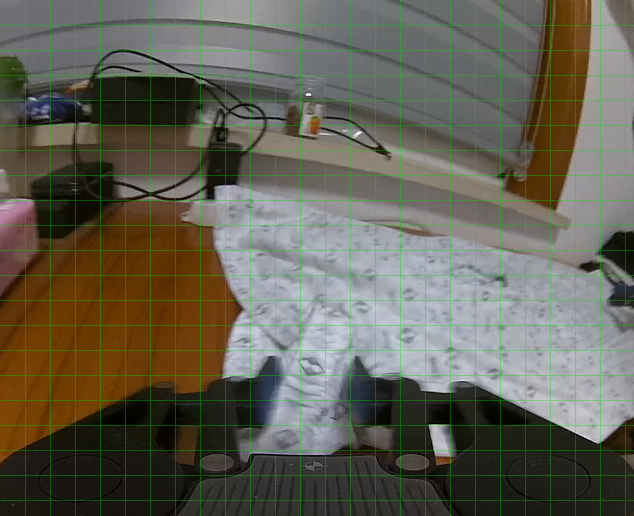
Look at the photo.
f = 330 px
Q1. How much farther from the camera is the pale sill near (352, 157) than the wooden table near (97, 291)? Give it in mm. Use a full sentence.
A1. How much farther the pale sill near (352, 157) is than the wooden table near (97, 291) from the camera: 222 mm.

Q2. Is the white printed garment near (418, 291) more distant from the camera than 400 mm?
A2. nope

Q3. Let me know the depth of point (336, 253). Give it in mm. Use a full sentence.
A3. The camera sees point (336, 253) at a depth of 329 mm.

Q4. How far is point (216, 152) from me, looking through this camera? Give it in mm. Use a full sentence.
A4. Point (216, 152) appears at a camera distance of 351 mm.

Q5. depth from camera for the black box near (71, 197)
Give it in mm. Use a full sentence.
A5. In camera coordinates, the black box near (71, 197) has a depth of 274 mm.

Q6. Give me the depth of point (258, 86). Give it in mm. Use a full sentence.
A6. The picture puts point (258, 86) at a depth of 447 mm.

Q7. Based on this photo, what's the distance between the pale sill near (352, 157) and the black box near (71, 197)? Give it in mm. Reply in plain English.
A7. Straight-line distance, the pale sill near (352, 157) to the black box near (71, 197): 348 mm.

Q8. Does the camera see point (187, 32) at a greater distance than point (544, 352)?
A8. yep

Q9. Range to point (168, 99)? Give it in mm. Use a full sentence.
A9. Measured from the camera, point (168, 99) is 322 mm away.

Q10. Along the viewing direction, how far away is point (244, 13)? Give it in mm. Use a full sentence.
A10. Point (244, 13) sits 398 mm from the camera.

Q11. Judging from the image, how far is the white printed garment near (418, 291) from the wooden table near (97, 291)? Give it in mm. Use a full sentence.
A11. The distance of the white printed garment near (418, 291) from the wooden table near (97, 291) is about 269 mm.

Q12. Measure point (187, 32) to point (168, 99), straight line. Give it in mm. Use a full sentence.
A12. Between point (187, 32) and point (168, 99), the distance is 175 mm.

